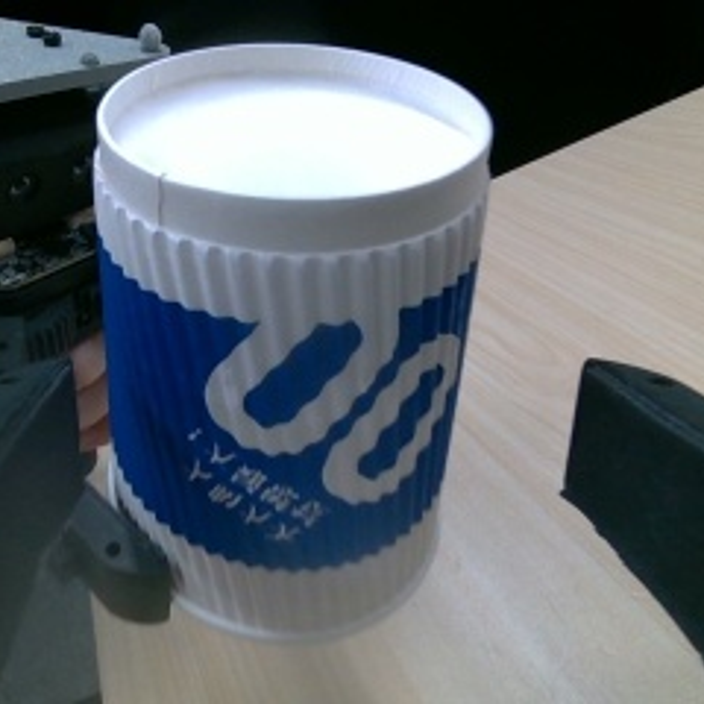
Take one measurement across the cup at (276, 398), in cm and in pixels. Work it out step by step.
Actual size ≈ 10.7 cm
Edge pixels: (262, 636), (299, 45)
Size in pixels = √((299 - 262)² + (636 - 45)²) = 592 px
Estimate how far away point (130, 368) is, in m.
0.10
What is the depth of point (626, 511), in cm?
8.5
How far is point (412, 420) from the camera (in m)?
0.10
